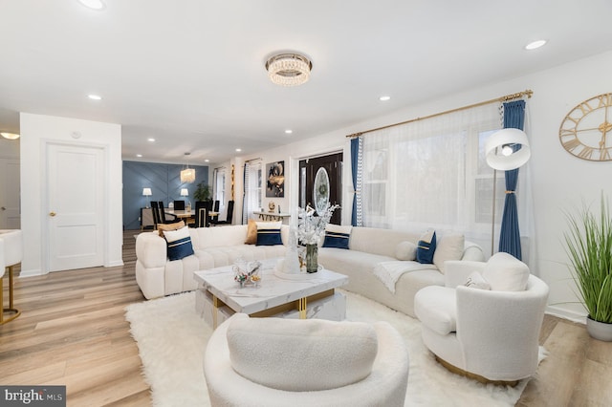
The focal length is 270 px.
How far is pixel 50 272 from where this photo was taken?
446cm

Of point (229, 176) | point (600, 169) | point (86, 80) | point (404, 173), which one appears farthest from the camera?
point (229, 176)

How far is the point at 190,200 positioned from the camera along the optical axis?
1055cm

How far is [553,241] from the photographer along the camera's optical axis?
2875 millimetres

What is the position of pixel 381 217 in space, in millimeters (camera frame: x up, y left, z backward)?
(-225, -1216, -4449)

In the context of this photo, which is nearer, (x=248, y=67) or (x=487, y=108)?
(x=248, y=67)

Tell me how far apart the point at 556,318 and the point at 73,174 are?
275 inches

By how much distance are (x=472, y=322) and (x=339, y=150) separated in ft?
13.4

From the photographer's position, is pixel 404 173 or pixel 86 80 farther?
pixel 404 173

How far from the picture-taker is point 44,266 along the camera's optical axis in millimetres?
4379

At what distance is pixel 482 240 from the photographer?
3.34 meters

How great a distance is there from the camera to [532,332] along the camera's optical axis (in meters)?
1.75

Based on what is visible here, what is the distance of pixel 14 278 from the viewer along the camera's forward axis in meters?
4.11

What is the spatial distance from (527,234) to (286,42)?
3171mm

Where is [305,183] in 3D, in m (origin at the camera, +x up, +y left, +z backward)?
(0.46, 0.01, -6.43)

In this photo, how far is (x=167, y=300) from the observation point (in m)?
3.23

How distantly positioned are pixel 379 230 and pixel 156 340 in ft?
10.0

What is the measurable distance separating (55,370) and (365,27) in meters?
3.41

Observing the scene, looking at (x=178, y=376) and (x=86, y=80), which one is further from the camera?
(x=86, y=80)

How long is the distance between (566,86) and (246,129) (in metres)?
4.56

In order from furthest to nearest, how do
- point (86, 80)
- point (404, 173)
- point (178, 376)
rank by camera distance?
point (404, 173) > point (86, 80) > point (178, 376)

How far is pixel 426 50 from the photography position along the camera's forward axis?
8.07 ft

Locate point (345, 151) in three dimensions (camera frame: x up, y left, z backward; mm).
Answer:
(980, -746, -5164)
